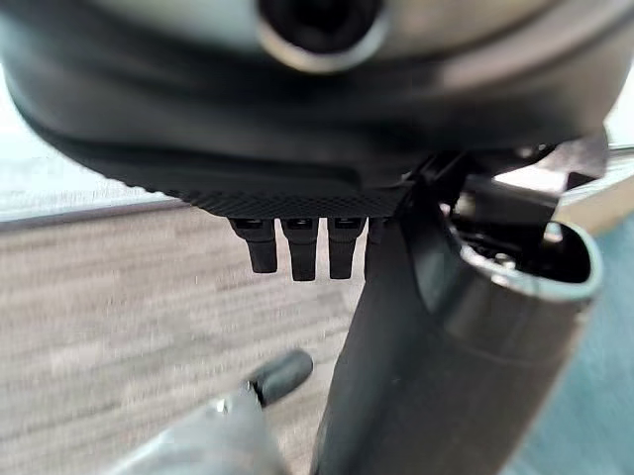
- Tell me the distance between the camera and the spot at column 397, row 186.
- approx. 0.074 m
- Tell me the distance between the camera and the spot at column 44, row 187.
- approx. 0.523 m
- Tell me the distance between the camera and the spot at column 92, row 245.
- approx. 0.538 m
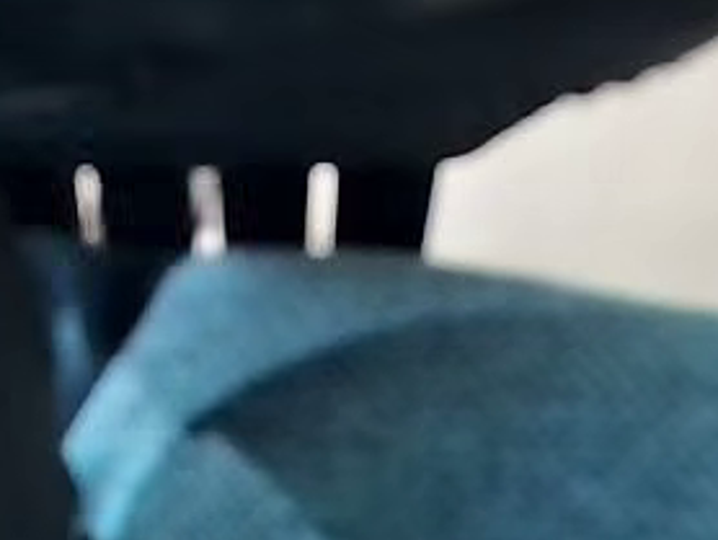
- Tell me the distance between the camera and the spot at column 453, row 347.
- approx. 0.093 m
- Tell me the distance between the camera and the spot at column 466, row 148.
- approx. 0.079 m
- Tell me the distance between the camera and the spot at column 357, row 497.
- approx. 0.088 m
